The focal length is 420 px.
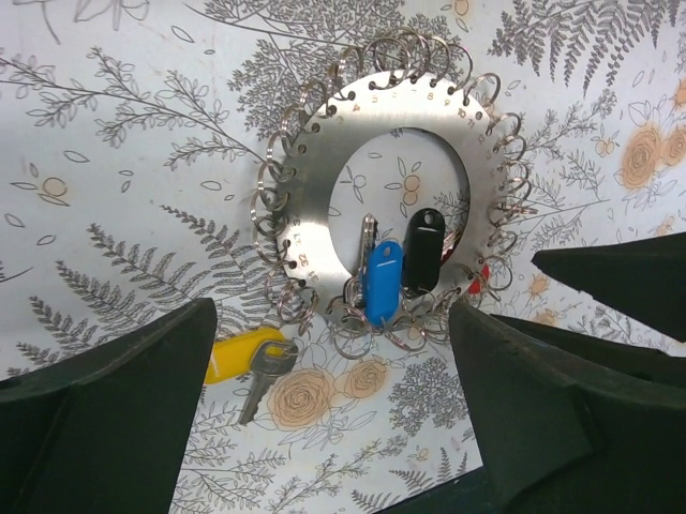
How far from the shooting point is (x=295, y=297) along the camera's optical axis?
0.217 metres

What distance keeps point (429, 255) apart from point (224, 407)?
0.449 ft

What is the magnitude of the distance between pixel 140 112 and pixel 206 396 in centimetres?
13.7

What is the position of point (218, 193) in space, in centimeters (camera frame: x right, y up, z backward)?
(-5.1, 3.0, -18.5)

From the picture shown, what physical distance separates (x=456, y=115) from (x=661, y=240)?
110 millimetres

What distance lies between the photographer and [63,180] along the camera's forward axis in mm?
160

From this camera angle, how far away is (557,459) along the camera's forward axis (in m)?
0.078

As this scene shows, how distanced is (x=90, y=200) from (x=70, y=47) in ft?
0.181

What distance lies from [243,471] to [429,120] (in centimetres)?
21.7

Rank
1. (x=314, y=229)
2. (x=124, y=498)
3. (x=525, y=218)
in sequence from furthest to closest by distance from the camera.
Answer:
(x=525, y=218) → (x=314, y=229) → (x=124, y=498)

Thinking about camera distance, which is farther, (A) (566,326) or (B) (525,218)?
(A) (566,326)

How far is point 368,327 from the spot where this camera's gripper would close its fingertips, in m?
0.095

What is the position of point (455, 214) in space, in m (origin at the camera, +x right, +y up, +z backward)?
(0.070, 0.027, -0.244)

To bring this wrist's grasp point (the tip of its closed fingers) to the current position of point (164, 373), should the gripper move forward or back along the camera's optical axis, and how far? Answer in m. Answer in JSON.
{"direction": "back", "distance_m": 0.042}

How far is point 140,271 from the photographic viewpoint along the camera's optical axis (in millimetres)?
181

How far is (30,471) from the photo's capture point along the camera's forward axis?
6.2 cm

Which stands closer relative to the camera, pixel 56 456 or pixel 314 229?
pixel 56 456

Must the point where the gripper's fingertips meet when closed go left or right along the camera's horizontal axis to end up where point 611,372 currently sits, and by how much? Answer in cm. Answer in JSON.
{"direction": "right", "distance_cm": 5.8}

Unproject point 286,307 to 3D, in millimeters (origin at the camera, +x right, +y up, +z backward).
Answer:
(-25, -24, -216)

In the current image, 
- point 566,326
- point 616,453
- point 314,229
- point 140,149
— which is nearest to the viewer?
point 616,453

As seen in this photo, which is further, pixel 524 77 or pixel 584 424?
pixel 524 77

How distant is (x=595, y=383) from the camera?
0.248ft

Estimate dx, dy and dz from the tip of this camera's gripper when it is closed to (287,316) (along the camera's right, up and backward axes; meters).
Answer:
(-0.023, -0.011, -0.069)

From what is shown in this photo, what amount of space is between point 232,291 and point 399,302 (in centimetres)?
9.4

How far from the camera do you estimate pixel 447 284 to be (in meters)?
0.249

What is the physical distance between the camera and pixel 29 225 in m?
0.159

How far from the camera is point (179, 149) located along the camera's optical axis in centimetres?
17.3
